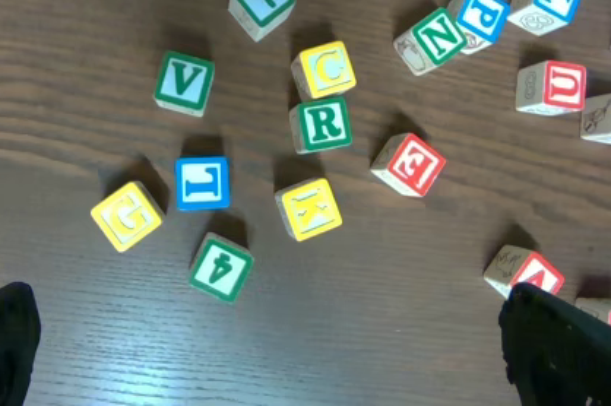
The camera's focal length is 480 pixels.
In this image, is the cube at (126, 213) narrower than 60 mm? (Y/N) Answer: Y
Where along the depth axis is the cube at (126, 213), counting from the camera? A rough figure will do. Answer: 271 mm
